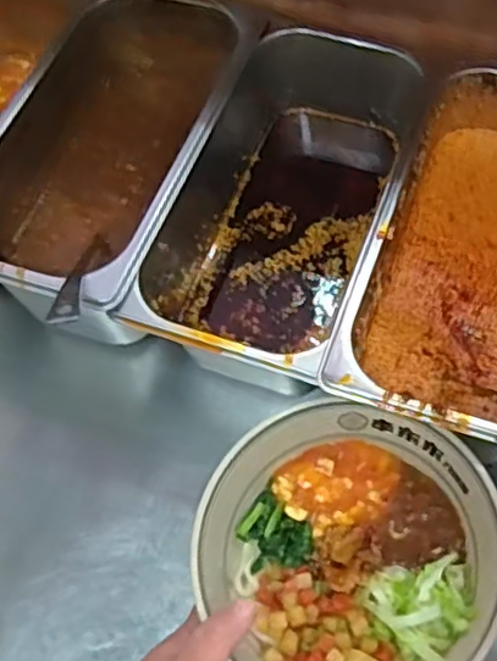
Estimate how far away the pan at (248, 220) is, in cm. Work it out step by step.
Opposite edges: (336, 35), (209, 369)
True size ≈ 30.9 cm
Size in pixels = √((336 − 209)² + (369 − 35)²) = 357 px
Focal length ≈ 760 px
Depth = focal length × true size ÷ size in pixels = 760 × 30.9 ÷ 357 = 65.8 cm
